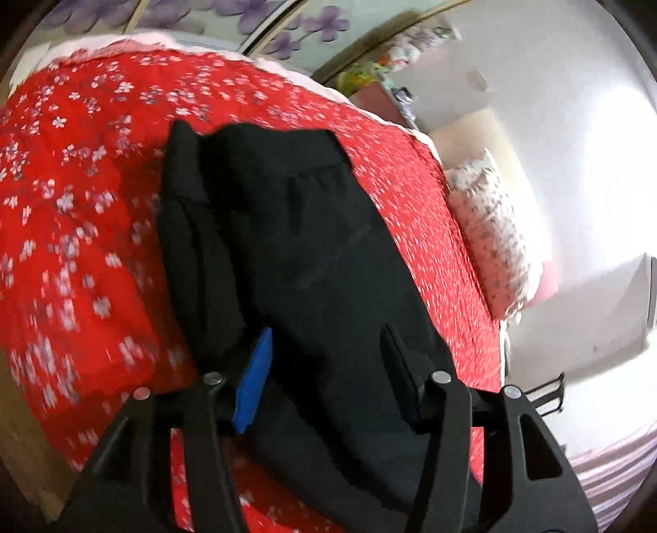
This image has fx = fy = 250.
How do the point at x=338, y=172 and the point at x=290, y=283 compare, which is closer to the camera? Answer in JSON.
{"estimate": "point at x=290, y=283"}
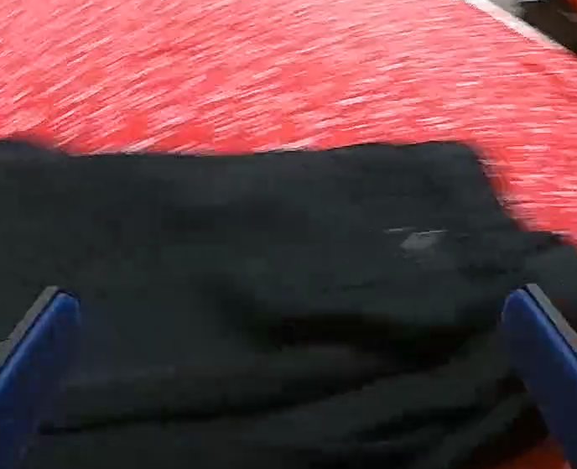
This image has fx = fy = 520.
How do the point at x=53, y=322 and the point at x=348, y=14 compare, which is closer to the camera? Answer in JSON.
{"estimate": "point at x=53, y=322"}
